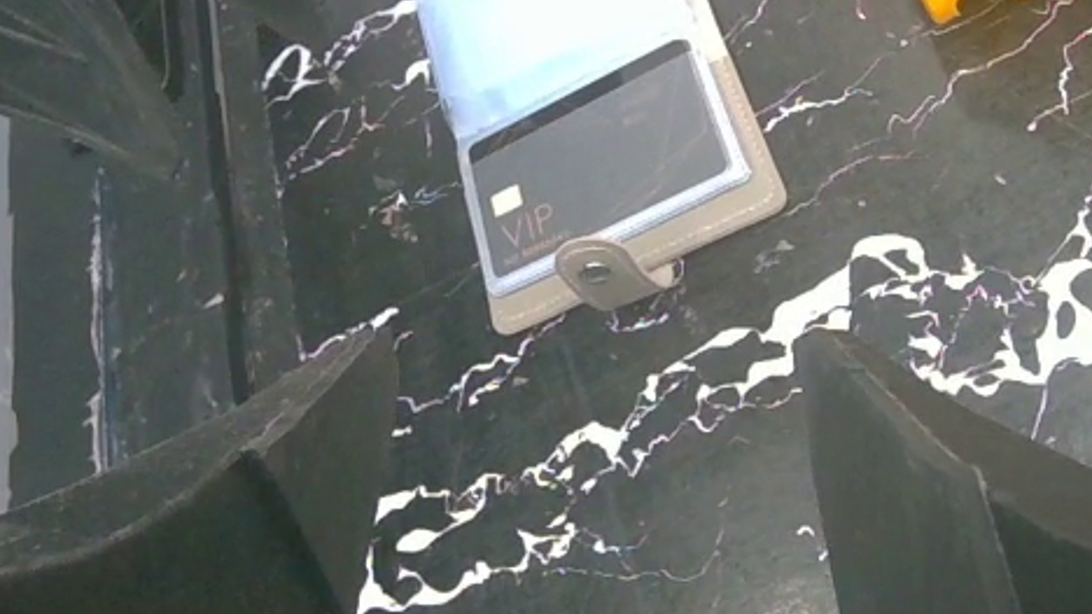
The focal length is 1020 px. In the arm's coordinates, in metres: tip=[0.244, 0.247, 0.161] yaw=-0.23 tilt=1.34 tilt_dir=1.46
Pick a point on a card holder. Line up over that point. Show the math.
Card holder: pixel (598, 108)
Where the gripper would land: (832, 501)
Error right in the image ≈ -0.063 m
Error up in the image ≈ 0.131 m
Image right, in the arm's axes = (cos(yaw), sin(yaw)) = (cos(-0.23), sin(-0.23)) = (0.974, -0.228)
Image up, in the arm's axes = (-sin(yaw), cos(yaw)) = (0.228, 0.974)
Move = error right × image right + error up × image up = -0.063 × (0.974, -0.228) + 0.131 × (0.228, 0.974) = (-0.031, 0.142) m
Goal = tip + move = (0.244, 0.247) + (-0.031, 0.142) = (0.213, 0.389) m
Length of the move = √((-0.031)² + 0.142²) = 0.145 m
Lined up already (within 0.02 m)? 0.145 ≥ 0.02, so no
